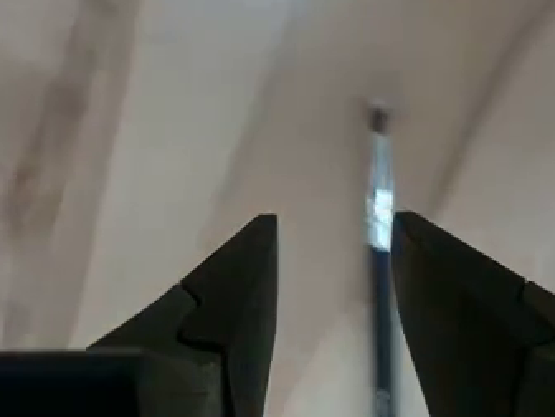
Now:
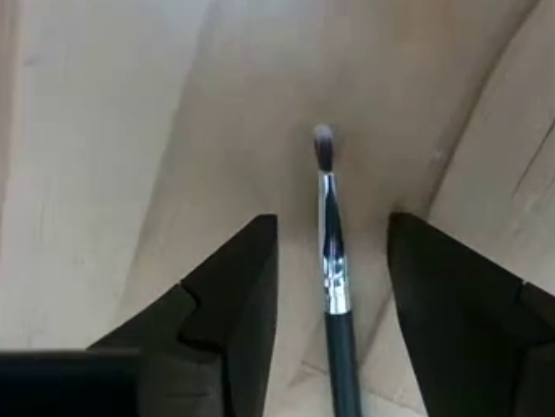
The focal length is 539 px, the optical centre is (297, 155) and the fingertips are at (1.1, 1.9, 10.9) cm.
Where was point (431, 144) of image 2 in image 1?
[460, 115]
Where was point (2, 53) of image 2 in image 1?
[124, 32]
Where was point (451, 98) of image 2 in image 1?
[475, 83]
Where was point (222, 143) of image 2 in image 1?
[293, 111]
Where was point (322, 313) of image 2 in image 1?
[368, 245]
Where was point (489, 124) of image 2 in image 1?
[504, 104]
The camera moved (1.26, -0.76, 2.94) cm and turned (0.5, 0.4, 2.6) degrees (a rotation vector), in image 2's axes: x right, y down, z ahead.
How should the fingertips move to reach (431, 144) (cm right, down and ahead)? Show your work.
Same point in image 1: (460, 115)
Lens distortion: small
Corrected for the turn = (460, 115) rotated by (-0.5, -0.4, -2.6) degrees = (454, 113)
Shift in y = 113 − 144 = -31 px
Pixels from centre = 113 − 155 = -42 px
Depth = (focal length × move down − pixels from centre × move ahead) / shift = (539 × (-0.76) − (-42) × 2.94) / (-31) = (-409.64 − (-123.48)) / (-31) = -286.16 / (-31) = 9.2 cm
Right of the camera = (x − centre x) × depth / focal length = (431 − 297) × 9.2 / 539 = 2.3 cm
Down from the camera = (y − centre y) × depth / focal length = (144 − 155) × 9.2 / 539 = -0.2 cm
Offset = (right, down, depth) − fingertips = (2.3, -0.2, 9.2) − (1.1, 1.9, 10.9) = (1.2, -2.1, -1.7) cm
Between the fingers? no
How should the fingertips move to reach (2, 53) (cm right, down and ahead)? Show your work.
Same point in image 1: (124, 32)
Lens distortion: small
Corrected for the turn = (124, 32) rotated by (-0.5, -0.4, -2.6) degrees = (115, 45)
Shift in x = 115 − 2 = 113 px
Pixels from centre = 115 − 297 = -182 px
Depth = (focal length × move right − pixels from centre × move ahead) / shift = (539 × 1.26 − (-182) × 2.94) / 113 = (679.14 − (-535.08)) / 113 = 1214.22 / 113 = 10.7 cm
Right of the camera = (x − centre x) × depth / focal length = (2 − 297) × 10.7 / 539 = -5.9 cm
Down from the camera = (y − centre y) × depth / focal length = (53 − 155) × 10.7 / 539 = -2.0 cm
Offset = (right, down, depth) − fingertips = (-5.9, -2.0, 10.7) − (1.1, 1.9, 10.9) = (-7.0, -3.9, -0.2) cm
Between the fingers? no
